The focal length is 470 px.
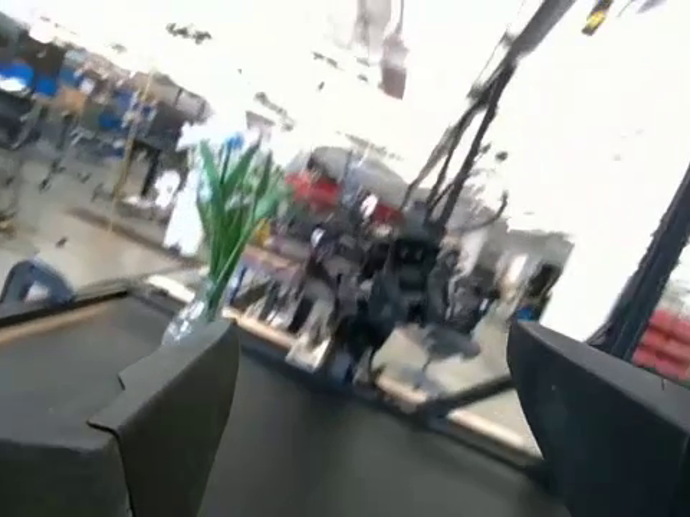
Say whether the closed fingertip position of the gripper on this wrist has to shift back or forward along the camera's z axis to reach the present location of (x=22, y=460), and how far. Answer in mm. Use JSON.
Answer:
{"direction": "back", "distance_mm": 69}

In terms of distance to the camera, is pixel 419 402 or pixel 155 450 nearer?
pixel 155 450

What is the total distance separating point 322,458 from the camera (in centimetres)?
53.6

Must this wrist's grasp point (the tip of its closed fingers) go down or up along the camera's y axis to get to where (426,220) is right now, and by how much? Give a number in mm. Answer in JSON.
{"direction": "up", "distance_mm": 71}

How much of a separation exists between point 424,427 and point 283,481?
1.122 ft

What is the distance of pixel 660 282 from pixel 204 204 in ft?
2.101

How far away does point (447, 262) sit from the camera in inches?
22.77

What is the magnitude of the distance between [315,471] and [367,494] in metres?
0.061

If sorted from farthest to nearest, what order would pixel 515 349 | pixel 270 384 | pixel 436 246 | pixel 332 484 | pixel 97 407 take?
pixel 270 384 > pixel 436 246 > pixel 332 484 > pixel 515 349 > pixel 97 407

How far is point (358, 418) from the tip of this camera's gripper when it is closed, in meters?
0.612

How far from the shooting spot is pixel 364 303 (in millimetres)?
553

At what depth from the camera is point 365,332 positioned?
0.725 meters

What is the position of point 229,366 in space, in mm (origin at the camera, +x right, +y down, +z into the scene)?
(-24, 23, 97)

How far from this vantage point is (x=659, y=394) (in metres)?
0.070

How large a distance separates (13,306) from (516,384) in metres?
0.636

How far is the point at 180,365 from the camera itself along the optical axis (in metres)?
0.077

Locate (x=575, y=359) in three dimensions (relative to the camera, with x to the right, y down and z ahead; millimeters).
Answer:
(41, 18, 83)

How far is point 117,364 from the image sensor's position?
546 mm

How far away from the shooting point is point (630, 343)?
68.8cm

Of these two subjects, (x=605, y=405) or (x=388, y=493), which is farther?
(x=388, y=493)

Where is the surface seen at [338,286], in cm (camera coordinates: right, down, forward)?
(-0.8, 3.4, 56.1)

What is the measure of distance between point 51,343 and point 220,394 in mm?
545

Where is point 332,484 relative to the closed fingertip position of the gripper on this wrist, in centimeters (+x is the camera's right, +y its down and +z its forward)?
(-2.1, 22.2, 38.4)

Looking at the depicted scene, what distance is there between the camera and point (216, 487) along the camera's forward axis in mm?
416

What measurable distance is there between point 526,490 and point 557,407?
0.697 m

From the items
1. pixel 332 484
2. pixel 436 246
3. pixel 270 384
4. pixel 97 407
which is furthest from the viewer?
pixel 270 384

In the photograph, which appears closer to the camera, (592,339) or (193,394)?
(193,394)
